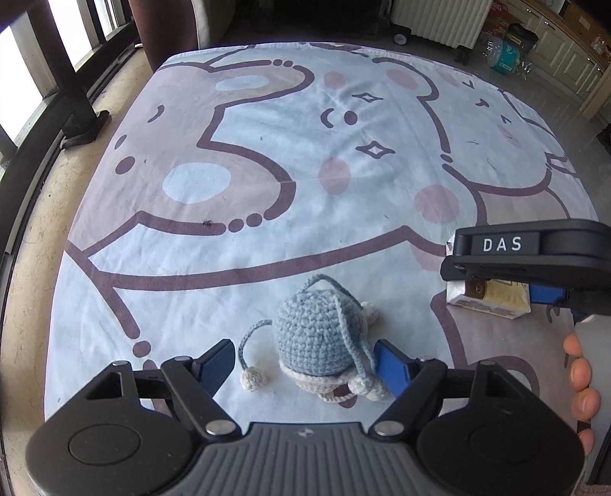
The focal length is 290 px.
What's the length of the vector from the point at (417,237) to the cartoon-print cloth at (267,171), in metres? Around 0.136 meters.
Can you tell if the cartoon-print cloth at (267,171) is more than 0.1 meters away from the camera? Yep
farther from camera: the point at (369,374) or the point at (417,237)? That's the point at (417,237).
